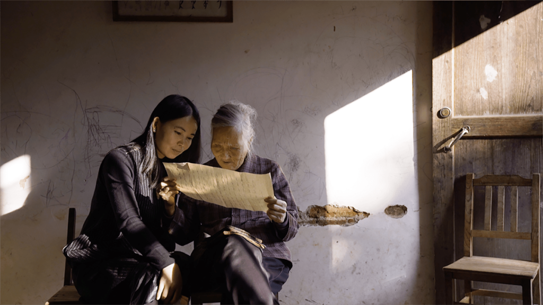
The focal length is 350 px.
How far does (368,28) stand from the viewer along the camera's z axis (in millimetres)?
2451

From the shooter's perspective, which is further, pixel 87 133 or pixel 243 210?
pixel 87 133

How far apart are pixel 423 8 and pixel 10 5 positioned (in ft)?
9.34

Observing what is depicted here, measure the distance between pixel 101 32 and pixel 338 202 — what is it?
202 cm

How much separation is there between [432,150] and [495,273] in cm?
86

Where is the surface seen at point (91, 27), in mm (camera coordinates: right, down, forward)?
(-1236, -861, 2389)

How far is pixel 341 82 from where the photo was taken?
2.46 m

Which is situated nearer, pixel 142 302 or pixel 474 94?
pixel 142 302

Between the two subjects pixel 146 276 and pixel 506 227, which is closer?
pixel 146 276

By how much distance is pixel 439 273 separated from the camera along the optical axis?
2.38 metres

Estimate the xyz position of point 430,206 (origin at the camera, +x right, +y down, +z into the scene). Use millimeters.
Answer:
(1117, 377, 2439)

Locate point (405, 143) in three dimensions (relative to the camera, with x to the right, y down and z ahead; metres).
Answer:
(0.95, -0.07, 2.46)

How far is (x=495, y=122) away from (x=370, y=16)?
111 cm

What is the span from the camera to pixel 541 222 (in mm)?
2307

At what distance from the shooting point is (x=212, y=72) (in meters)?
2.42

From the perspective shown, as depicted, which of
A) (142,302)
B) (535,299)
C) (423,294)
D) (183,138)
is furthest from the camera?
(423,294)

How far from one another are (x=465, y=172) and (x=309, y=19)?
1511 mm

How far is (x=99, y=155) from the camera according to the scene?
237 cm

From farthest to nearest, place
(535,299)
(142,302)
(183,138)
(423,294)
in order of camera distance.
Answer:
(423,294), (535,299), (183,138), (142,302)

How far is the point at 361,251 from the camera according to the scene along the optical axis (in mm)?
2445

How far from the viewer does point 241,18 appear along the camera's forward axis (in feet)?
8.04

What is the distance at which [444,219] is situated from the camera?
94.0 inches

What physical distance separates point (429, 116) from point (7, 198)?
2.96 m
